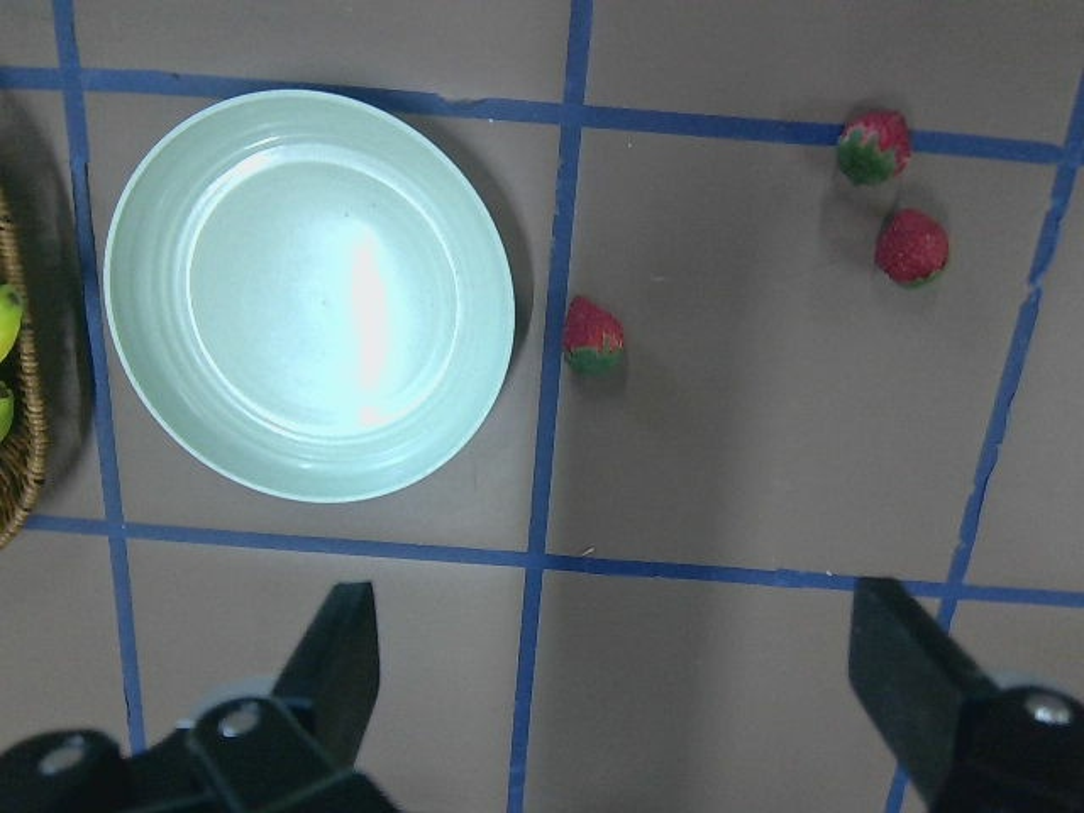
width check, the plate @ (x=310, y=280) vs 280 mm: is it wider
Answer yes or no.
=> No
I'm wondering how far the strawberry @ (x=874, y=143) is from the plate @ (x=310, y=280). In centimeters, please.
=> 27.1 cm
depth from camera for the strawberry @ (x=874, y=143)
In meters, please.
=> 0.347 m
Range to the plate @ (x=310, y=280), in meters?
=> 0.394 m
